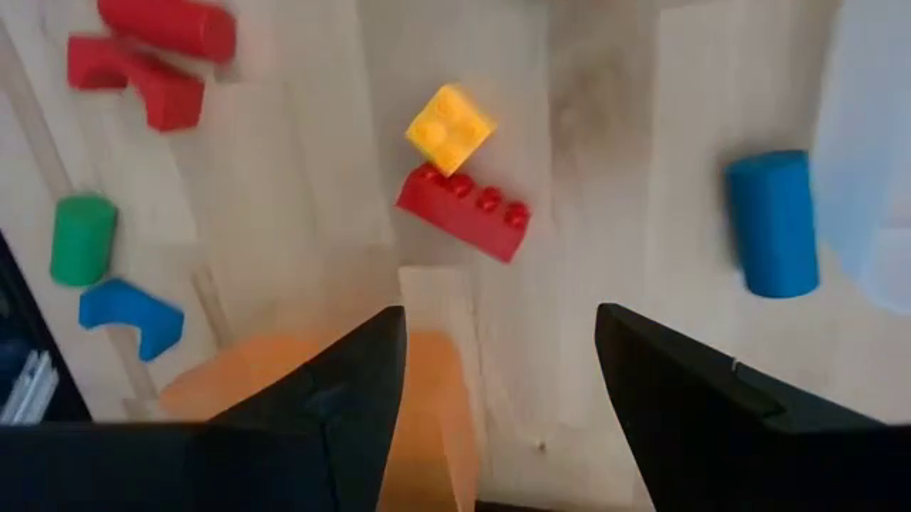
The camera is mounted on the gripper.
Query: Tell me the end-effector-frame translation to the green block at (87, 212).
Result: left: 0.259 m, then down: 0.025 m, then forward: 0.204 m
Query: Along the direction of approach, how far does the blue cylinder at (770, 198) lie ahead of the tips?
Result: 0.096 m
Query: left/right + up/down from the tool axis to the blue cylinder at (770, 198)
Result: right: 0.123 m, then up: 0.010 m
